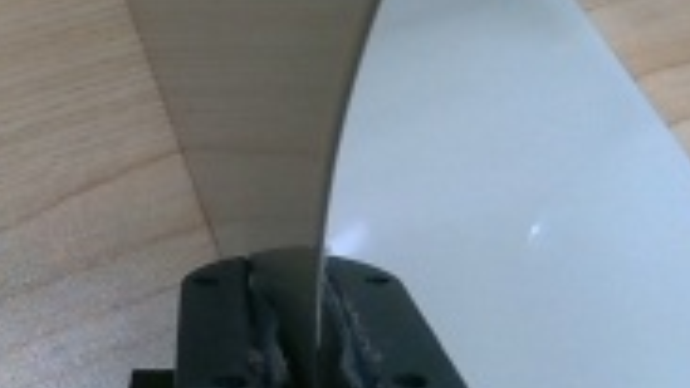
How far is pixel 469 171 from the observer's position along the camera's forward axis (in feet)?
0.475

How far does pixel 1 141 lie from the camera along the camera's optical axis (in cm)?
12.7

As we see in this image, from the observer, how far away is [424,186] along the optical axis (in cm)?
14.1

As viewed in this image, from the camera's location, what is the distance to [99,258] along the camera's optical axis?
0.118 m

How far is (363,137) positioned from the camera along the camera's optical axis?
145mm

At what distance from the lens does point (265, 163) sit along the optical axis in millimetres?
88

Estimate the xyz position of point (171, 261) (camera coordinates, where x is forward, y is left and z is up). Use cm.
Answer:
(12.1, 2.6, -1.0)

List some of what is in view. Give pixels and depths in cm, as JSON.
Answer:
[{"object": "metal plate", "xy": [571, 265], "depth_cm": 13.7}]

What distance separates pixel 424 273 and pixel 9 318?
0.063 metres

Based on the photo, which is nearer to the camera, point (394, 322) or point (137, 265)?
point (394, 322)

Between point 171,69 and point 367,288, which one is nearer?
point 367,288

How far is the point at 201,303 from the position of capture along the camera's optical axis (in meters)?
0.086

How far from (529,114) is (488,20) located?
0.081 feet

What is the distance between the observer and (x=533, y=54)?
0.546 feet

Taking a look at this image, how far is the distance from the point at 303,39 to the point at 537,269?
0.074 metres

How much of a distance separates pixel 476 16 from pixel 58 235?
0.094m

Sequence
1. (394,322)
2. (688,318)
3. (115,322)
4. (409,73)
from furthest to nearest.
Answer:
(409,73)
(688,318)
(115,322)
(394,322)

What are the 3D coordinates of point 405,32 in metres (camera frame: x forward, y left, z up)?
(0.163, -0.011, 0.030)
